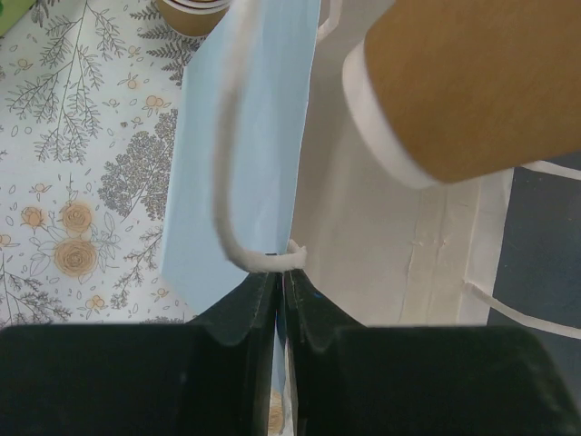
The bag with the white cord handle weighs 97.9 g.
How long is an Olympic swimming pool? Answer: An Olympic swimming pool is 50 metres long.
Could you estimate how far the cup at pixel [473, 82] is from the camera (centimetres)? Leave out the unit. Answer: 9.2
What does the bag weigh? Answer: The bag weighs 97.9 g.
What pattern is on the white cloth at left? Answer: Orange flowers and grey leafy sprigs
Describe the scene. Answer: A black gripper is at a white cord handle of what looks like an open bag with a light blue side and a pale interior. A blurry brown object with a white edge is close to the camera at the upper right. A floral-patterned cloth lies on the left, and a dark grey area shows on the right.
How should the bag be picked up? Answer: Grip its white cord handle securely and lift slowly so the bag doesn't tip or tear.
